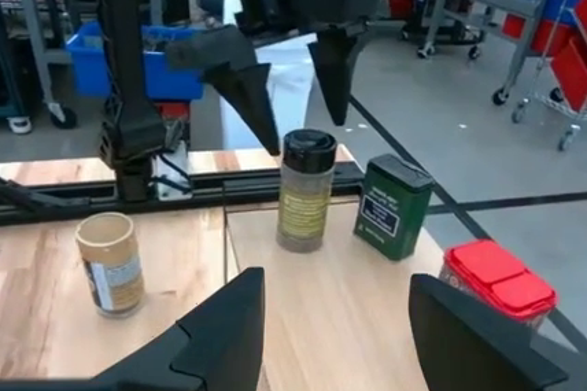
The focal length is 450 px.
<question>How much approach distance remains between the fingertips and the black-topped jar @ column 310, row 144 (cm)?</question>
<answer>26.3 cm</answer>
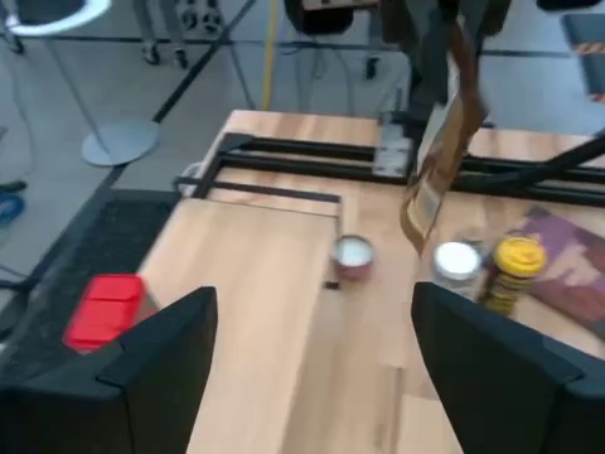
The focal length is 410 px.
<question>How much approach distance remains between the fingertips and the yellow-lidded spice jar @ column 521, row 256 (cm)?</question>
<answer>32.1 cm</answer>
